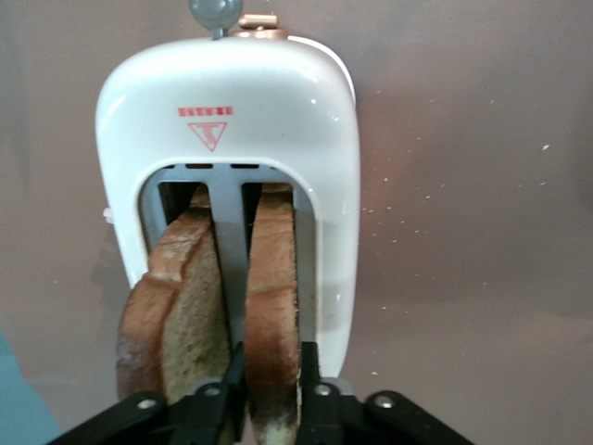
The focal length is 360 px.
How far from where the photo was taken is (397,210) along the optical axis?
0.342 metres

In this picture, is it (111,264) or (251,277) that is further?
(111,264)

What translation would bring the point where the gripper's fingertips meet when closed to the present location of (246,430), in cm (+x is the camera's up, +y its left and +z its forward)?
(-20.1, 5.9, 29.6)

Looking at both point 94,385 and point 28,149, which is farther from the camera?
point 94,385

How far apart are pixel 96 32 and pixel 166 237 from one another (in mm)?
232

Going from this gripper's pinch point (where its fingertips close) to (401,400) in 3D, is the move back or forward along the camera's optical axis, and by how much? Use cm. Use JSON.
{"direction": "back", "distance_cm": 5.5}

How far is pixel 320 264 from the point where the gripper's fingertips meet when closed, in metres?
0.051

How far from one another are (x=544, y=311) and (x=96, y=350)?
539mm

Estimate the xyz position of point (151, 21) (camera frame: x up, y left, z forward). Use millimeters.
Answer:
(165, 119, 286)

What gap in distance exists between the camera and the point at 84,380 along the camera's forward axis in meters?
0.495

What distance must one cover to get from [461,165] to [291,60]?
223 millimetres

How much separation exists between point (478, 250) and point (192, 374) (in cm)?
30.0

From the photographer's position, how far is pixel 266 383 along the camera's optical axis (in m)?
0.125

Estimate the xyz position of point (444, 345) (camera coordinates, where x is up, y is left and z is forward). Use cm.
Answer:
(-13.7, -16.7, 41.3)

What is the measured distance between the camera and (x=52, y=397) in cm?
51.8

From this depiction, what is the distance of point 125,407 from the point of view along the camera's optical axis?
10.7 centimetres

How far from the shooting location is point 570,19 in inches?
10.36

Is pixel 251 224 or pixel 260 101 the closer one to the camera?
pixel 260 101

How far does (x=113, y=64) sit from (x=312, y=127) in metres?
0.241

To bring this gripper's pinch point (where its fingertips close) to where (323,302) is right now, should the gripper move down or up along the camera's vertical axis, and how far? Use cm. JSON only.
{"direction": "up", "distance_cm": 2.1}

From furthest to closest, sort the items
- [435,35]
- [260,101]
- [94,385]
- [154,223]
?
[94,385]
[435,35]
[154,223]
[260,101]

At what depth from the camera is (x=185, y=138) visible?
0.525ft

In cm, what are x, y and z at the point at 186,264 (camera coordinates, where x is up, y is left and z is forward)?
(-1.7, 4.9, 15.7)

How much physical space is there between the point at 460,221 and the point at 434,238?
29mm

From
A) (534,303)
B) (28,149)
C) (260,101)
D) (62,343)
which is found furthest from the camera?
(62,343)

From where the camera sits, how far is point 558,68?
278 mm

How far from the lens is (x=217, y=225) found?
0.185 m
